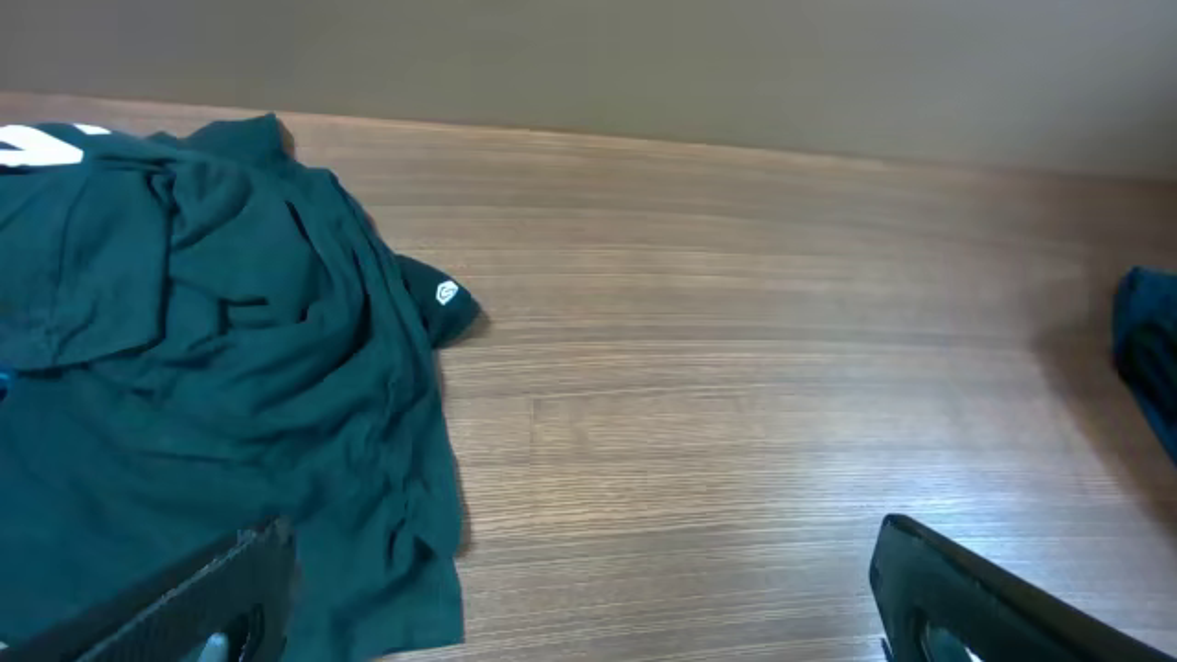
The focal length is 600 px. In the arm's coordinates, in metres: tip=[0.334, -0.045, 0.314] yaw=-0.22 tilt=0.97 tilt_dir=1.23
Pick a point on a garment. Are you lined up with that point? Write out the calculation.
Garment: at (223, 401)
Going straight down, the gripper lands at: (495, 631)
Gap right in the picture ≈ -0.168 m
Gap up in the picture ≈ 0.113 m
Picture right, in the arm's axes = (cos(yaw), sin(yaw)) = (cos(-0.22), sin(-0.22)) = (0.976, -0.218)
Picture up, in the arm's axes = (-sin(yaw), cos(yaw)) = (0.218, 0.976)
Move = gap right × picture right + gap up × picture up = -0.168 × (0.976, -0.218) + 0.113 × (0.218, 0.976) = (-0.139, 0.147) m
New position = tip + move = (0.334, -0.045) + (-0.139, 0.147) = (0.195, 0.102) m
Distance to move = √((-0.139)² + 0.147²) = 0.202 m
Lined up (within 0.02 m)? 0.202 ≥ 0.02, so no
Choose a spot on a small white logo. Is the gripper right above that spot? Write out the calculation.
Small white logo: at (447, 291)
Going straight down, the gripper lands at: (495, 631)
Gap right in the picture ≈ -0.056 m
Gap up in the picture ≈ 0.234 m
Picture right, in the arm's axes = (cos(yaw), sin(yaw)) = (cos(-0.22), sin(-0.22)) = (0.976, -0.218)
Picture up, in the arm's axes = (-sin(yaw), cos(yaw)) = (0.218, 0.976)
Move = gap right × picture right + gap up × picture up = -0.056 × (0.976, -0.218) + 0.234 × (0.218, 0.976) = (-0.004, 0.241) m
New position = tip + move = (0.334, -0.045) + (-0.004, 0.241) = (0.330, 0.196) m
Distance to move = √((-0.004)² + 0.241²) = 0.241 m
Lined up (within 0.02 m)? 0.241 ≥ 0.02, so no
